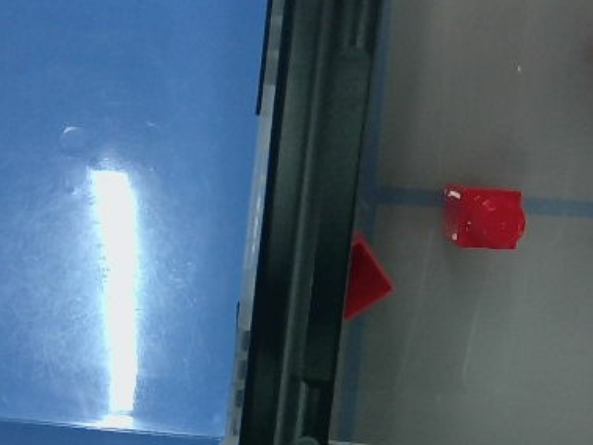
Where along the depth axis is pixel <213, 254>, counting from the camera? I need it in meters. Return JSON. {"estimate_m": 0.425}
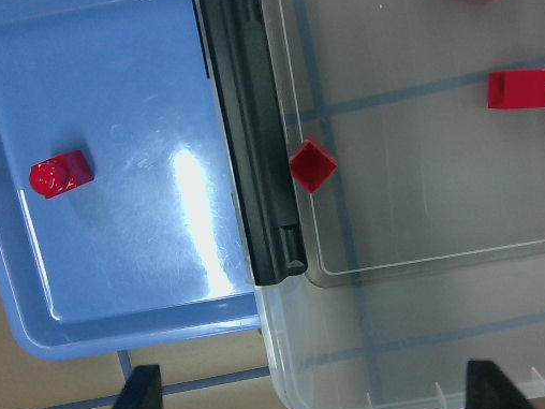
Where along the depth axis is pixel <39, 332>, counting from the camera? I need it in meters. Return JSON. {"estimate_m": 0.464}
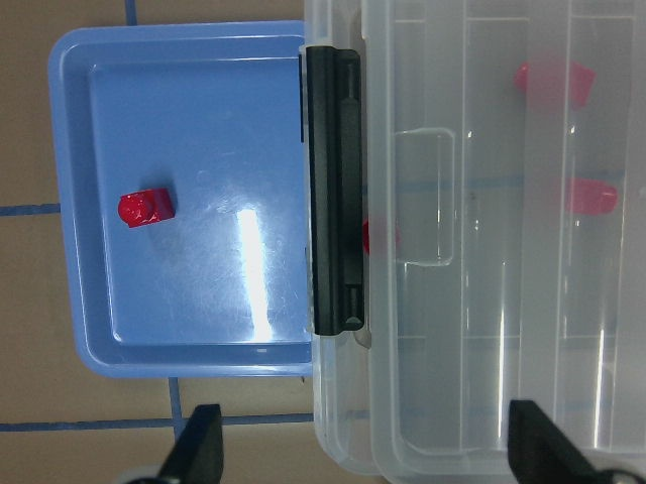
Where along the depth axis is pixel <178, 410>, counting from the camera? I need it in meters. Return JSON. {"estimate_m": 0.496}
